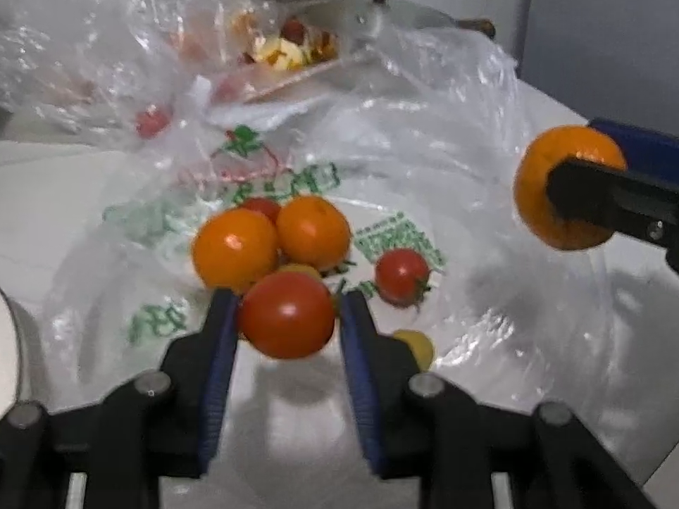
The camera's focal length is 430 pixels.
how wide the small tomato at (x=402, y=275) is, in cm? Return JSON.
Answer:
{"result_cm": 2.8}
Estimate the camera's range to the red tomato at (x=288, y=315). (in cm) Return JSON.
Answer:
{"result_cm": 11.0}
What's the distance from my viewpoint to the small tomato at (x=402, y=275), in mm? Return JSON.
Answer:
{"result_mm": 200}
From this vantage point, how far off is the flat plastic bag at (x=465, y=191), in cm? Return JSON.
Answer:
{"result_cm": 26.1}
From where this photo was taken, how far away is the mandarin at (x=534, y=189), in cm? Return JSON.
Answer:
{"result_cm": 12.6}
